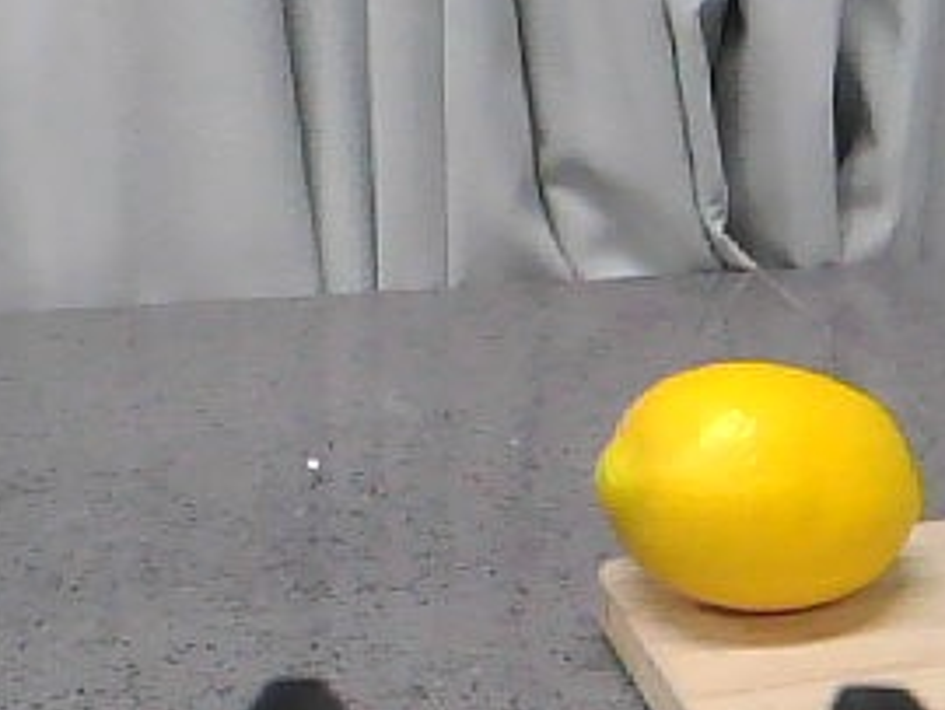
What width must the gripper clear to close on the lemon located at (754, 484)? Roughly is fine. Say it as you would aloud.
Eight centimetres
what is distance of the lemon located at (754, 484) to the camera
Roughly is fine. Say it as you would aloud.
Forty-two centimetres
